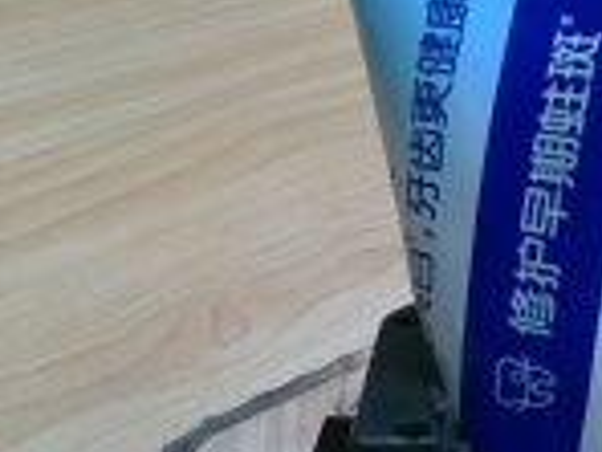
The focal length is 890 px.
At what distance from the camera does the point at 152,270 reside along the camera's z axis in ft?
0.875

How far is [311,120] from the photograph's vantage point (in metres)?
0.308

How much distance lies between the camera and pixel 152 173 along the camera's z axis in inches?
11.42

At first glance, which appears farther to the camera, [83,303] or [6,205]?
[6,205]

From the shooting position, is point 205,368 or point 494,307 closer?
point 494,307

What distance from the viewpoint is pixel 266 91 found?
0.315 metres

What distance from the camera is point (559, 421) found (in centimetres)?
7.7

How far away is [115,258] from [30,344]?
0.113ft

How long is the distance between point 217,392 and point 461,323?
0.558 feet

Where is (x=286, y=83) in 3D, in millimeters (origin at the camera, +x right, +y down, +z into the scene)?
(-3, -49, 319)

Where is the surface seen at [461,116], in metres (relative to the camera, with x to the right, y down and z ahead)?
(0.014, -0.009, 0.076)

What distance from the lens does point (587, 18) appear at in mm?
70

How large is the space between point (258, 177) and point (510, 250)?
0.716 ft

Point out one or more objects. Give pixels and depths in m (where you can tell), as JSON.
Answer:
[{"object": "clear plastic container", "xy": [217, 445]}, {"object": "blue-and-white toothpaste tube", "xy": [583, 201], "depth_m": 0.073}]

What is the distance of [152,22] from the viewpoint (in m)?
0.334

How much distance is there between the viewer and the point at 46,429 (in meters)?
0.235

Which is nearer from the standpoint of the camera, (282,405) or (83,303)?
(282,405)

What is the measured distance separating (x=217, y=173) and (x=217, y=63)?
5.1 cm
